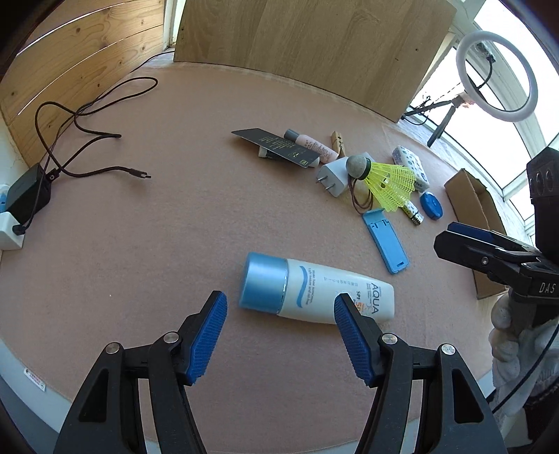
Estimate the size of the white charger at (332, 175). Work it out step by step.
Actual span ≈ 3.8 cm
Edges: (332, 161), (332, 195)
Span in the image = 195 - 161 = 34 px
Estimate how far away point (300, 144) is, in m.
0.246
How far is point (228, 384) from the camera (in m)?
0.131
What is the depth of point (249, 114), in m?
0.267
